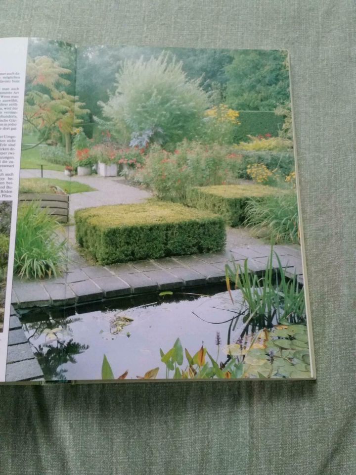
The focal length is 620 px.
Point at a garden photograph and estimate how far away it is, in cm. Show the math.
Position in the image: (158, 217)
Edges: (148, 46), (165, 378)
Size in the image = sqrt((165 - 148)**2 + (378 - 46)**2) = 332 px
Actual size ~ 27.5 cm
Distance = focal length * actual size / size in the image = 620 * 27.5 / 332 = 51.4 cm
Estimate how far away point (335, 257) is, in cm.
51.3
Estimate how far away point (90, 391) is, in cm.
48.3
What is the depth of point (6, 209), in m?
0.50
